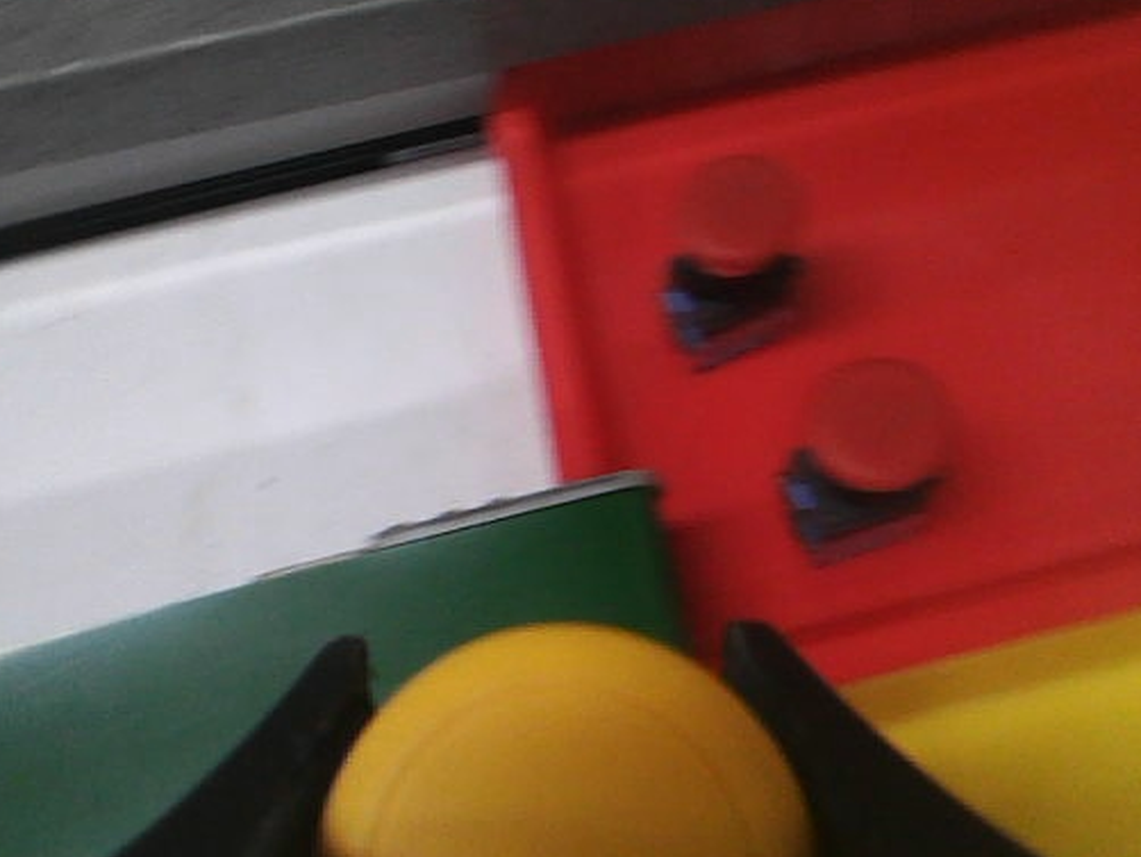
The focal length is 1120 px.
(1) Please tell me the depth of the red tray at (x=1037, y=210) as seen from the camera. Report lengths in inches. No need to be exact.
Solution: Around 16 in.
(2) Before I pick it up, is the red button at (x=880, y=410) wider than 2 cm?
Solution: yes
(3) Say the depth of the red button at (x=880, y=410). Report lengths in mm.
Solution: I'd estimate 300 mm.
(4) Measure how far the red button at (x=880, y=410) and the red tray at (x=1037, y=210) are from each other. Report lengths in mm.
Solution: Estimated: 158 mm.
